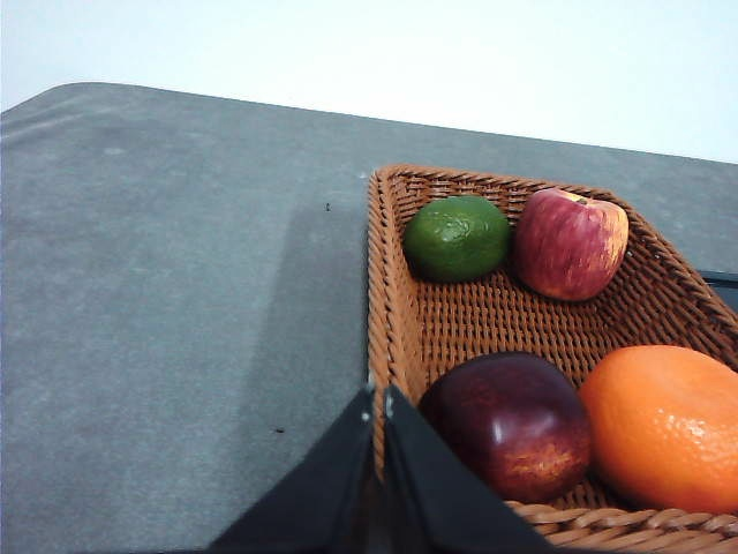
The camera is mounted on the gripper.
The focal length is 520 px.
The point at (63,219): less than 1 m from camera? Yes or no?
Yes

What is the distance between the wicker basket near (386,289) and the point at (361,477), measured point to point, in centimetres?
About 16.7 cm

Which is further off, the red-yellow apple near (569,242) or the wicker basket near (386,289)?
The red-yellow apple

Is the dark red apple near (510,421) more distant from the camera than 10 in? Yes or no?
No

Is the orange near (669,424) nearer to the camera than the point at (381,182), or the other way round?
The orange near (669,424)

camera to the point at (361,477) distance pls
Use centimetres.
About 9.0 cm

